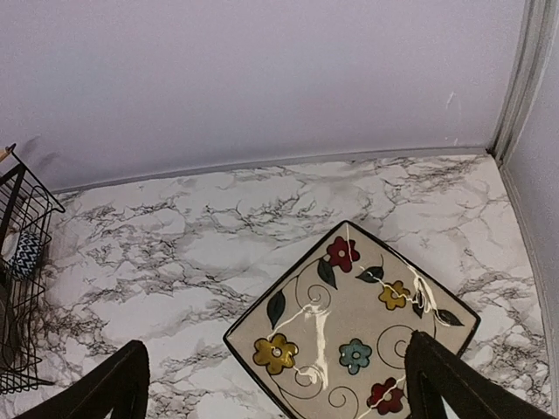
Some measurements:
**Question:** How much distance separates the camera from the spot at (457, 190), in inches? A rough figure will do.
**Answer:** 15

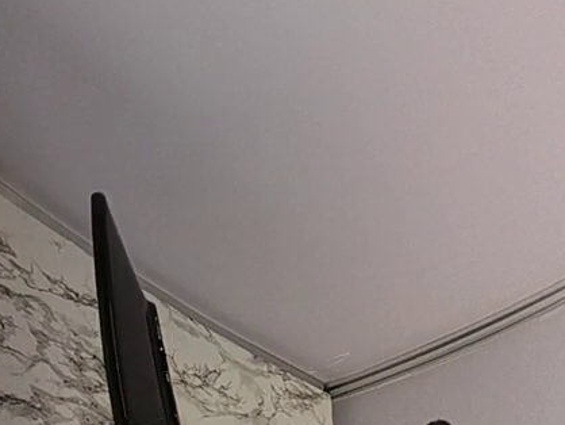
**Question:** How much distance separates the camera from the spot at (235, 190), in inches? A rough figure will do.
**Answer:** 21

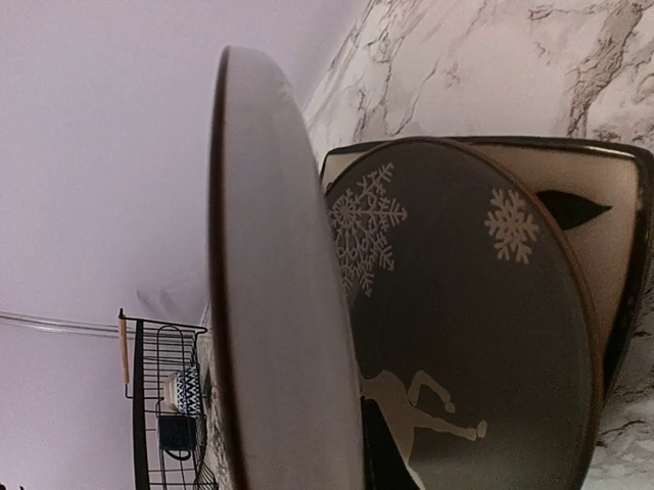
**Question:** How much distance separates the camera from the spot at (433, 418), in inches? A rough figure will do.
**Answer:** 5

